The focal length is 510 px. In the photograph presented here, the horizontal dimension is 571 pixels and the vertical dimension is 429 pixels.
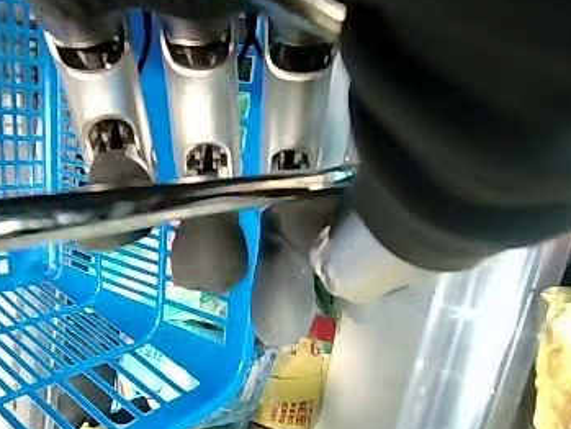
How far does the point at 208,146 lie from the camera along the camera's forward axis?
5.63 inches

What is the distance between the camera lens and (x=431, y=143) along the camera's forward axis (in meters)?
0.07

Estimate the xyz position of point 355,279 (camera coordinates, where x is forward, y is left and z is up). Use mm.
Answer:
(110, -15, -14)

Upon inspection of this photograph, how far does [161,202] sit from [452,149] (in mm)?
43

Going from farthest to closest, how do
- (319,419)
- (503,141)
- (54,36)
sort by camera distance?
(319,419) → (54,36) → (503,141)

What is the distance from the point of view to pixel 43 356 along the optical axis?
1.052 ft

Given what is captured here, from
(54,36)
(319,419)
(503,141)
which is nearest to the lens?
(503,141)

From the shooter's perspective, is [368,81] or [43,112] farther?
[43,112]

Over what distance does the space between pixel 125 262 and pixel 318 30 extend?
1.021 feet

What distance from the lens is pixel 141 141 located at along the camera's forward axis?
13.6cm

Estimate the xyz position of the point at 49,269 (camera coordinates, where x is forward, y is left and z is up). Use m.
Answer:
(0.374, 0.181, -0.041)

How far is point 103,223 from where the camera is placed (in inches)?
2.88

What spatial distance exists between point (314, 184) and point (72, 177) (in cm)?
31.1

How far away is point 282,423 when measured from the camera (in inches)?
26.43

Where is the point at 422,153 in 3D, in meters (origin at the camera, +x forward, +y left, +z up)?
(0.071, -0.017, 0.007)

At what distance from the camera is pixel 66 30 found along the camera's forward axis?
106mm

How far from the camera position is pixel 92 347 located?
349mm

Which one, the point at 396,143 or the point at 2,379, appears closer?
the point at 396,143

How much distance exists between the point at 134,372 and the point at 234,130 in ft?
0.80

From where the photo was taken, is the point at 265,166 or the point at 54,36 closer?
the point at 54,36

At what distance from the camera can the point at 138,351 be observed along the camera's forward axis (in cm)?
33.6

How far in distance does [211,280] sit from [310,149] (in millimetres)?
44

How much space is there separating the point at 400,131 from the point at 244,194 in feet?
0.12
